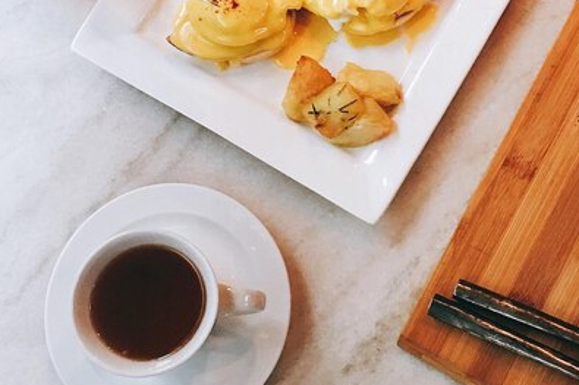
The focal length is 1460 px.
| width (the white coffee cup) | 0.076 meters |
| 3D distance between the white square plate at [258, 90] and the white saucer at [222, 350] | 0.153 meters |
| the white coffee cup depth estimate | 0.789 meters |
